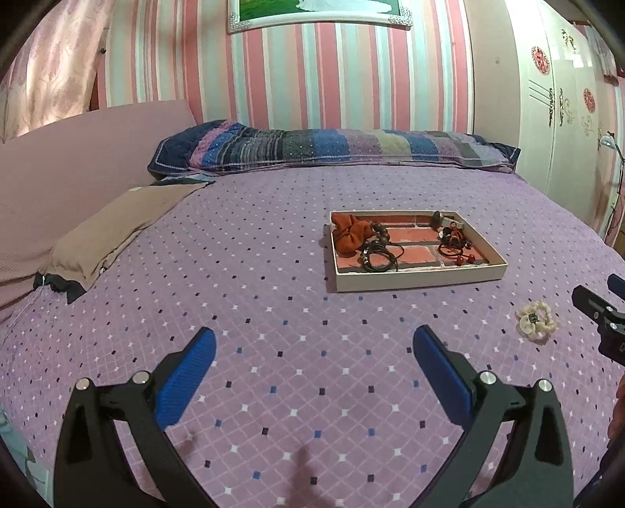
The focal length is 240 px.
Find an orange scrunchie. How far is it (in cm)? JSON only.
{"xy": [350, 233], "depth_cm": 45.2}
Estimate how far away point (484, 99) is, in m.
1.181
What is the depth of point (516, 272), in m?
0.367
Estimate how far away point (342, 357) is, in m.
0.268
